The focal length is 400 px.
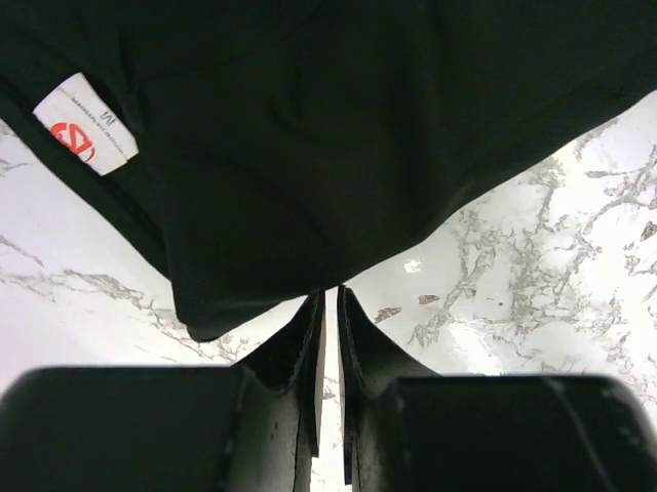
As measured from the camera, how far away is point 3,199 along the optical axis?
159mm

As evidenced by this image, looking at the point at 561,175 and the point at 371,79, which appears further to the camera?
the point at 561,175

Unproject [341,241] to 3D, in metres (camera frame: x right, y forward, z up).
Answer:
(0.003, 0.149, 0.002)

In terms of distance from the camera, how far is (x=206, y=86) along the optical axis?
0.123 metres

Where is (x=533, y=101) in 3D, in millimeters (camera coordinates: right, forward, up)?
(62, 125, 46)

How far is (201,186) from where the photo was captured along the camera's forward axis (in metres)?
0.140

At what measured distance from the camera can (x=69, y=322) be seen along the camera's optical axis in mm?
191

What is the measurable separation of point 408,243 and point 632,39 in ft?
0.299

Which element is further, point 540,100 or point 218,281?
point 218,281

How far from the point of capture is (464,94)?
0.122m

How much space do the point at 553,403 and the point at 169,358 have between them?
20.1 centimetres

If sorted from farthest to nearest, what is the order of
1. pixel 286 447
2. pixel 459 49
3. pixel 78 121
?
pixel 78 121, pixel 459 49, pixel 286 447

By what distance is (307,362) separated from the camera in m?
0.097

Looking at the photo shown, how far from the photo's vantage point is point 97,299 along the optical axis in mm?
183

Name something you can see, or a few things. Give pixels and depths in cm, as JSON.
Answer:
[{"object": "white neck label", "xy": [85, 122], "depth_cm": 14.2}, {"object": "black cloth", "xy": [309, 134], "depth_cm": 12.8}]

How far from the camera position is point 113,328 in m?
0.192

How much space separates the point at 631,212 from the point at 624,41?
69 millimetres

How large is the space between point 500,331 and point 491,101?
0.363 feet
